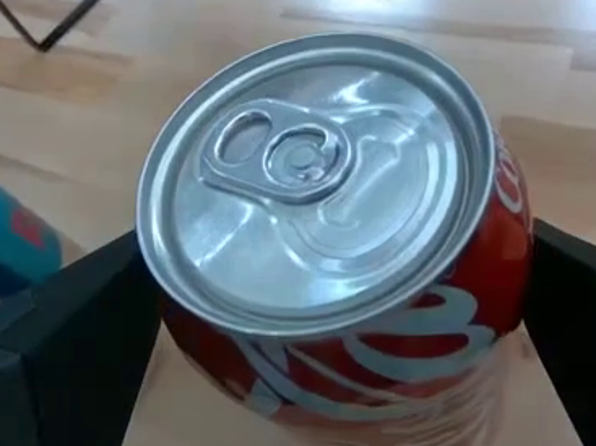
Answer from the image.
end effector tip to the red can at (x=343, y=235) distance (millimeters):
34
